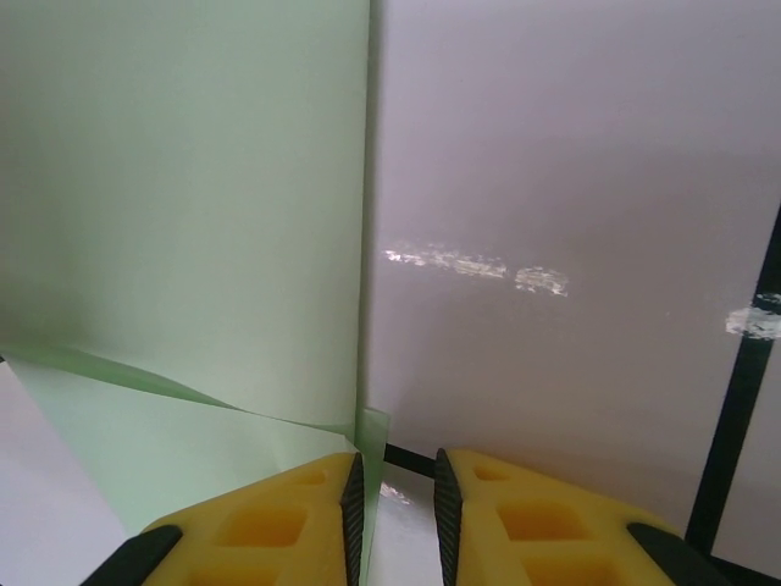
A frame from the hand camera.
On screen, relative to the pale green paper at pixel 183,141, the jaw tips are lower.
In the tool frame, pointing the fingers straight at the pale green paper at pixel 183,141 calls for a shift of 5 centimetres to the left and 6 centimetres up.
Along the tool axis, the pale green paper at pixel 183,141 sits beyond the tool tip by 4 centimetres.
